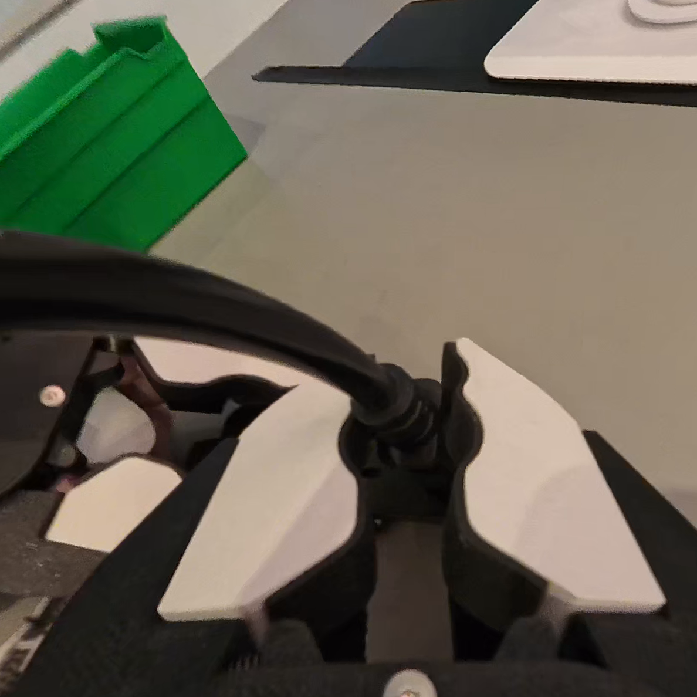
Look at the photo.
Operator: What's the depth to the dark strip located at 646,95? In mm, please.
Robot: Looks like 222 mm.
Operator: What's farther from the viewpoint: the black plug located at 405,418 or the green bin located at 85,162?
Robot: The green bin, by depth.
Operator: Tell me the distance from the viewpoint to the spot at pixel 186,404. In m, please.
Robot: 0.183 m or so.
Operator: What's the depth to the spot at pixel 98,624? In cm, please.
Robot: Close to 6.5 cm.
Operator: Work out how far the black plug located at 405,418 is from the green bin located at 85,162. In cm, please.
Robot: About 34.7 cm, straight-line.
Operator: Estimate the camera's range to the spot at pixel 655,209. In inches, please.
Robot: 7.1 in from the camera.
